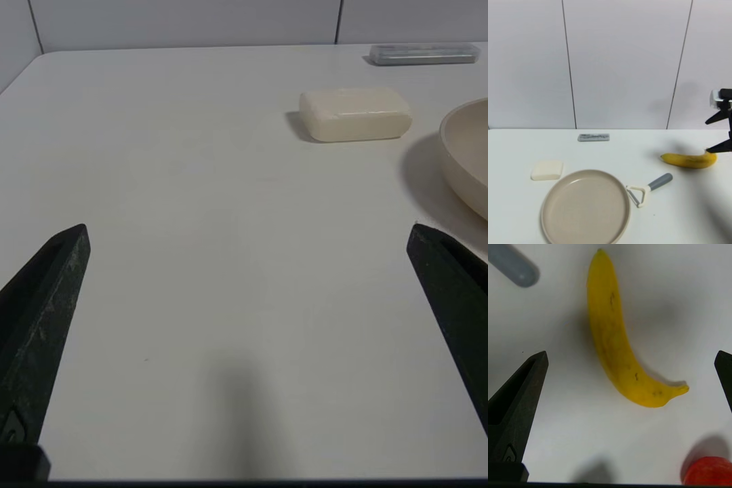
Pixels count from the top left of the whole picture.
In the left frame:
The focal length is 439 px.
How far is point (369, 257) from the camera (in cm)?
29.2
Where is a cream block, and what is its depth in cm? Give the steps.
Pixel: (355, 114)
Edge pixels: (301, 117), (409, 111)
Apparent size = √((409 − 301)² + (117 − 111)²) = 108 px
Physical size ≈ 9.5 cm
Depth = focal length × physical size ÷ apparent size = 439 × 9.5 ÷ 108 = 38.6 cm
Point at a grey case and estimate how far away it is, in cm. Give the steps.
Pixel: (424, 54)
Edge pixels: (368, 55), (479, 52)
Apparent size = √((479 − 368)² + (55 − 52)²) = 111 px
Physical size ≈ 13.7 cm
Depth = focal length × physical size ÷ apparent size = 439 × 13.7 ÷ 111 = 54.2 cm
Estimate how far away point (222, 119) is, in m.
0.442
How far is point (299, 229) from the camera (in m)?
0.315
